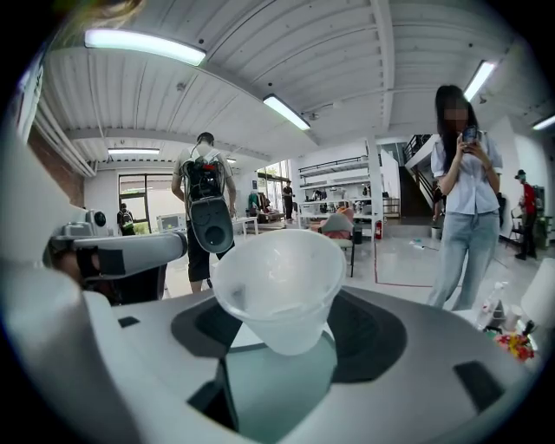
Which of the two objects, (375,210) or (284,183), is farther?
(284,183)

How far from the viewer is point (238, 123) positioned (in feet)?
7.83

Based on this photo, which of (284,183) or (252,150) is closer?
(252,150)

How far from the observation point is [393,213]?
156.50 inches

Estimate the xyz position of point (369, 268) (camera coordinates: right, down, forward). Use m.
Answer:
(1.281, 0.709, 1.651)

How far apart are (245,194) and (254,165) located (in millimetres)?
1362

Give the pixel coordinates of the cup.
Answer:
(279, 281)

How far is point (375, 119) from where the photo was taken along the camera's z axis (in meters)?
2.24

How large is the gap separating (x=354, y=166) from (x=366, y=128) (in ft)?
3.93

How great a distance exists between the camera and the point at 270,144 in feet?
11.78

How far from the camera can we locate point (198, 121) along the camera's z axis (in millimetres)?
2011

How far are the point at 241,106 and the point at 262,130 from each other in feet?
3.18

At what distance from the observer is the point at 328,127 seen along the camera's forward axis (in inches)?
111.98

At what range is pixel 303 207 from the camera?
3675mm

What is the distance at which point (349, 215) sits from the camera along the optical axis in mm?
1903

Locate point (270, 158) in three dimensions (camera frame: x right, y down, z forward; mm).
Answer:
(-432, -2273, 4483)

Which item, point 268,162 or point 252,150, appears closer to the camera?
point 252,150

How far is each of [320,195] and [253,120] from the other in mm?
2576

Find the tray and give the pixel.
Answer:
(277,395)
